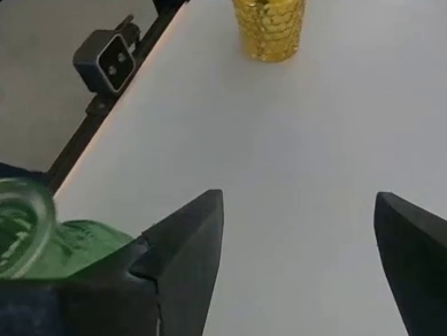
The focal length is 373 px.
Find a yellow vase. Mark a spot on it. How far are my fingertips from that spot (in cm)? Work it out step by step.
Where the fingertips would meet: pixel (303, 203), depth ~ 10.9 cm
Yellow vase: pixel (268, 0), depth ~ 33.4 cm
Forward = object depth - fingertip depth = 33.4 - 10.9 = 22.5 cm
Right of the fingertips ~ -1.0 cm
Down from the fingertips ~ -14.4 cm
Total distance = sqrt(forward**2 + right**2 + down**2) = sqrt(22.5**2 + (-1.0)**2 + (-14.4)**2) = 26.7 cm
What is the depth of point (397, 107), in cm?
34.4
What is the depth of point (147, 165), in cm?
31.8
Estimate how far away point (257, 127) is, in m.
0.34
